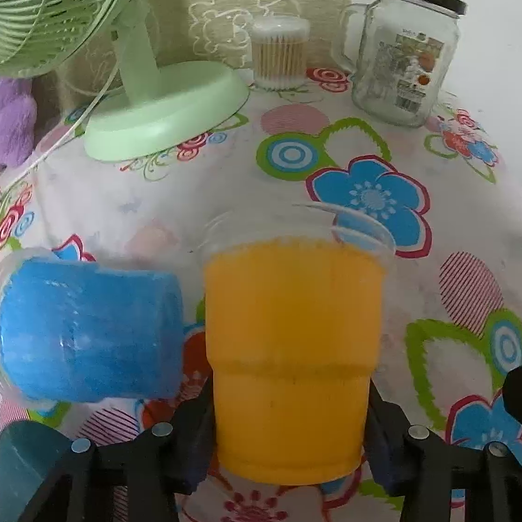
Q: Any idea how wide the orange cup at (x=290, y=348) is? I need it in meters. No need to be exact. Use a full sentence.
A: The true width of the orange cup at (x=290, y=348) is 0.05 m.
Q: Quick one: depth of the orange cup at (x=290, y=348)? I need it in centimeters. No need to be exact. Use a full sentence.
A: The orange cup at (x=290, y=348) is at a depth of 8 cm.
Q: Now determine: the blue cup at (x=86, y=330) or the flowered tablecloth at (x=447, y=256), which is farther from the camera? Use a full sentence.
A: Between the blue cup at (x=86, y=330) and the flowered tablecloth at (x=447, y=256), the more distant from the lens is the flowered tablecloth.
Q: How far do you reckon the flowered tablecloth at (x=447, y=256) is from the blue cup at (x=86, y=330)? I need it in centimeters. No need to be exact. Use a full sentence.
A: distance from the flowered tablecloth at (x=447, y=256) to the blue cup at (x=86, y=330) is roughly 19 cm
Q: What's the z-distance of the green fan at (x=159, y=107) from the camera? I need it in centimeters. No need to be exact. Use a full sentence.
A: The green fan at (x=159, y=107) lies at roughly 19 cm from the camera.
